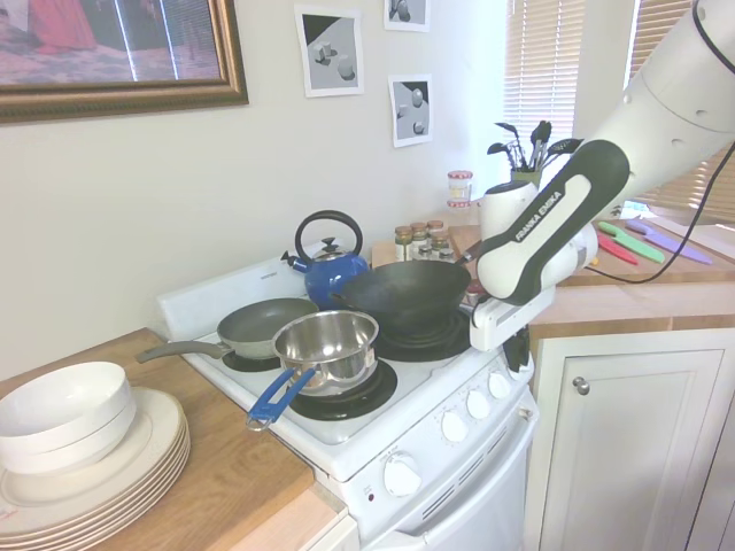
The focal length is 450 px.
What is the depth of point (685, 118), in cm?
40.5
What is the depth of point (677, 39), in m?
0.393
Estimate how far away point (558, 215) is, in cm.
50.0
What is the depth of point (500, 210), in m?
0.666
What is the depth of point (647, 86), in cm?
42.3
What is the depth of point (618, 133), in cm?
44.4
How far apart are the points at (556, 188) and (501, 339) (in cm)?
32.2
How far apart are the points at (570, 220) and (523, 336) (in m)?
0.355
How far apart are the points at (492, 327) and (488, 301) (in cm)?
4.2
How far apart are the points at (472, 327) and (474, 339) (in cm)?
2.0
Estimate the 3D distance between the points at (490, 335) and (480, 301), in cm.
6.2
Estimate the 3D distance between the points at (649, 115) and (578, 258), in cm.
22.1
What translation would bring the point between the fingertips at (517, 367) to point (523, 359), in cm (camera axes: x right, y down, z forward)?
0.5, -1.8, -1.6
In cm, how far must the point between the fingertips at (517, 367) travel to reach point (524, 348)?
4.6
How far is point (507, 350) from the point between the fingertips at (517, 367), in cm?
5.0
